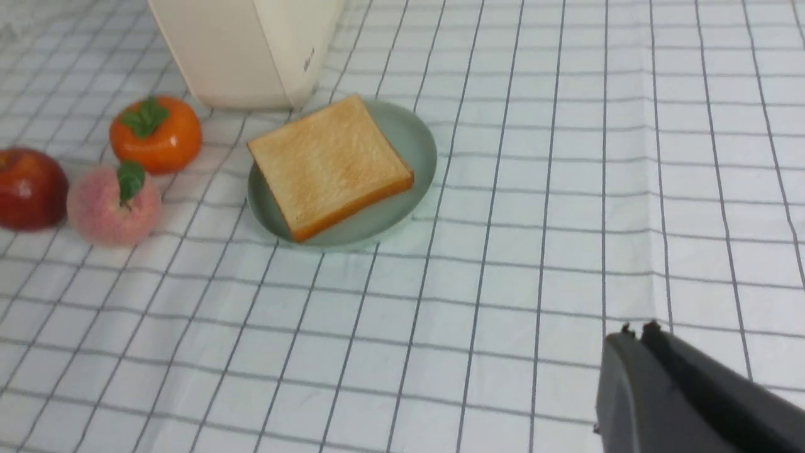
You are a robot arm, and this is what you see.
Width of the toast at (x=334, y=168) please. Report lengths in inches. 4.5 in.
